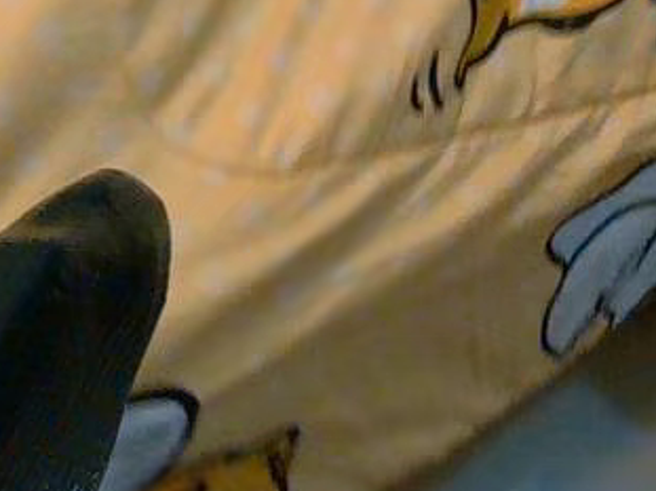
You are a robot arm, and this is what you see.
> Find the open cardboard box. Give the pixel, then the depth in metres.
not found
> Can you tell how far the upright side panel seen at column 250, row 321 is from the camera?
no upright side panel visible
> Point to the blanket.
column 408, row 45
